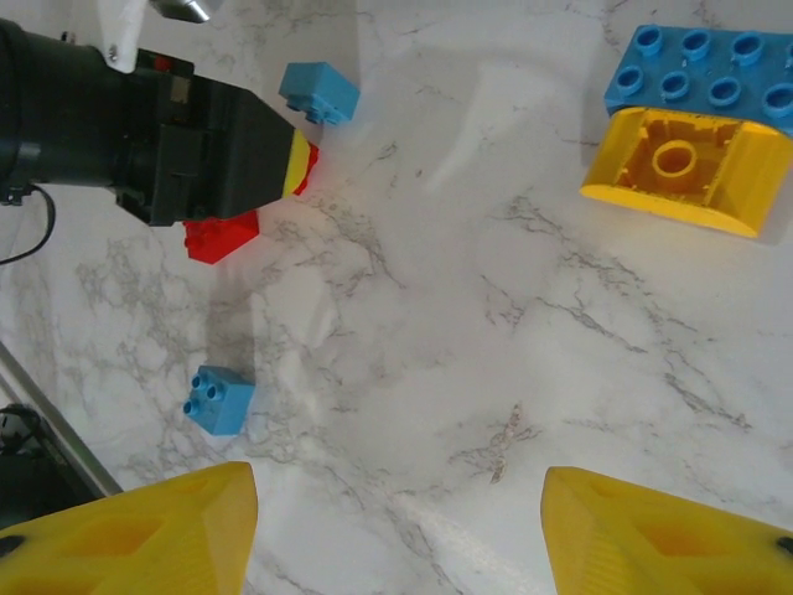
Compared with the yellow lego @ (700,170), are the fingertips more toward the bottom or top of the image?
Bottom
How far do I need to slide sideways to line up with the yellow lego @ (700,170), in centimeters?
right: 10.2
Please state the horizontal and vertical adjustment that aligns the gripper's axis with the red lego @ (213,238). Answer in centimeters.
left: 11.8; down: 2.0
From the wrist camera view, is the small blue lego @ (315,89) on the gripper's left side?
Yes
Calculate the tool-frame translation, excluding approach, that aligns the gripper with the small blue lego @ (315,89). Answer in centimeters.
left: 4.7; up: 6.6
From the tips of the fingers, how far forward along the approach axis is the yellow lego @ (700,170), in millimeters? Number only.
100
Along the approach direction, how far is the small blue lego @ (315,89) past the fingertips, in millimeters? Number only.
215
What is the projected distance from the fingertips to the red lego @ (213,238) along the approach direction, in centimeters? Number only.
22.4
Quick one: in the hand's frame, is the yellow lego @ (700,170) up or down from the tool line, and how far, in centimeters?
up: 4.4
